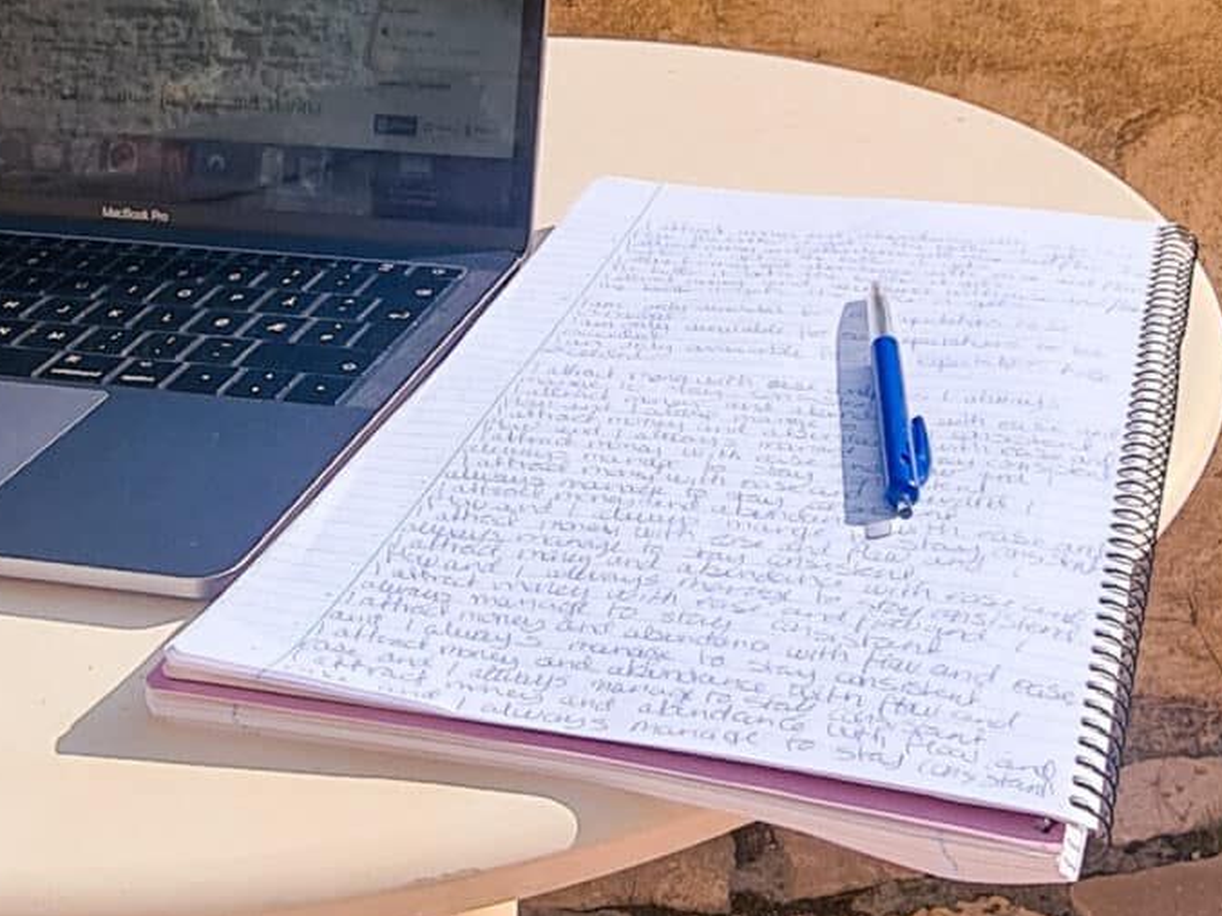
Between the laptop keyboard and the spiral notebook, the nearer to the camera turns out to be the spiral notebook.
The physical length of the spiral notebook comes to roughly 27 cm.
